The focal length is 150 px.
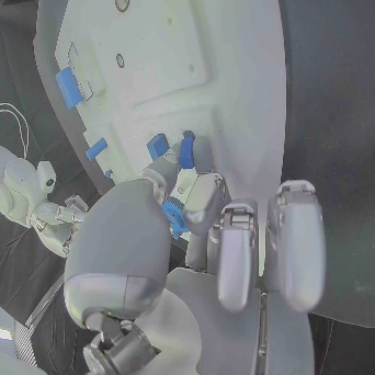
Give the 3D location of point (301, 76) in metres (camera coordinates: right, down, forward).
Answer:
(0.067, -0.052, 0.063)

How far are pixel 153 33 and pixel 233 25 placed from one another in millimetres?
59

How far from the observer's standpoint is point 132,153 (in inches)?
8.03

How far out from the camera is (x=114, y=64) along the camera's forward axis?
0.416 feet

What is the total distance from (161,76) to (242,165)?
0.289 feet

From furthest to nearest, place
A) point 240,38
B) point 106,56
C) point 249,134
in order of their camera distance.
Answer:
point 106,56 → point 249,134 → point 240,38

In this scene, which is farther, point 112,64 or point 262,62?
point 112,64

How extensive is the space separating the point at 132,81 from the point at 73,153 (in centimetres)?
110.7

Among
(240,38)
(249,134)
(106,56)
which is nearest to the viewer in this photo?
(240,38)

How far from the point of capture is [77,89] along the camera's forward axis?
0.656ft

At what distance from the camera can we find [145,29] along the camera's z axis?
3.49 inches

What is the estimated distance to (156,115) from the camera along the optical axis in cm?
13.8

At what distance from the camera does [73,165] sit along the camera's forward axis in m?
0.901

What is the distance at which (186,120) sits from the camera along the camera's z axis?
0.395 ft

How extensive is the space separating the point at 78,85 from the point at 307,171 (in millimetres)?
309

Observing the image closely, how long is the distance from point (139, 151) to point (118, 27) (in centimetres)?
12.2

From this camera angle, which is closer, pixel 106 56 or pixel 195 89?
pixel 195 89

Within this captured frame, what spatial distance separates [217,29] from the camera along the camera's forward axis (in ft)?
0.232

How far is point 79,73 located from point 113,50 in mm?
82

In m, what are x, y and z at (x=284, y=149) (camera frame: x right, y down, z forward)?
(0.069, -0.021, 0.092)

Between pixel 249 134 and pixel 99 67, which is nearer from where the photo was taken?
pixel 249 134

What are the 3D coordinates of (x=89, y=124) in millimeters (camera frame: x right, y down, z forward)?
(-200, -103, 254)

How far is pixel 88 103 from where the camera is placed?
216 mm
